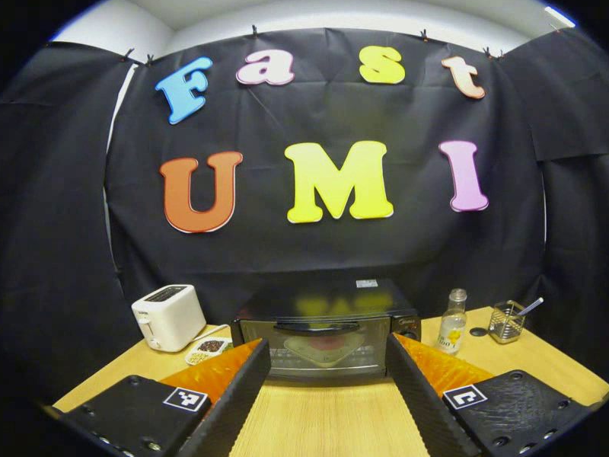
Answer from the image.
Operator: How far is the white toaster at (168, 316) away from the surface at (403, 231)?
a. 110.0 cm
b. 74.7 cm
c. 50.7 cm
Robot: b
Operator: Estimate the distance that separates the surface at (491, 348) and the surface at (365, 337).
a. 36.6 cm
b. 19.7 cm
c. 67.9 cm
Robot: a
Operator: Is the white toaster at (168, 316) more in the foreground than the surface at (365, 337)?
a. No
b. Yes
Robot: a
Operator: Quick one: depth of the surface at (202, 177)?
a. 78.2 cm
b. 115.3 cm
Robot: a
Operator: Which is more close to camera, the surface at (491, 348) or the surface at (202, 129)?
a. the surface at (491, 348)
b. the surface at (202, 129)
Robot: a
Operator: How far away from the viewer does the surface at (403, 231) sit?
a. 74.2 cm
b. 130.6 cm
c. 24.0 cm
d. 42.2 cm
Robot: a
